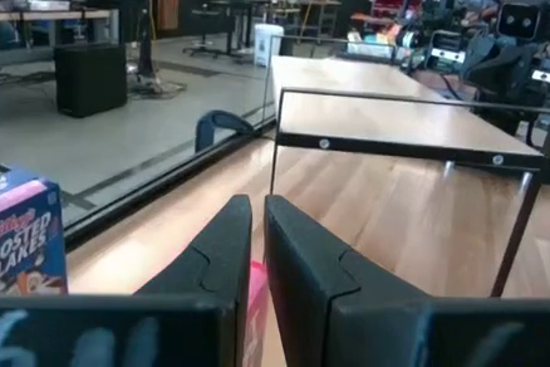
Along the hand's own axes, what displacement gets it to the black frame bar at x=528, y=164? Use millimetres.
right by 213 / down by 60 / forward by 179
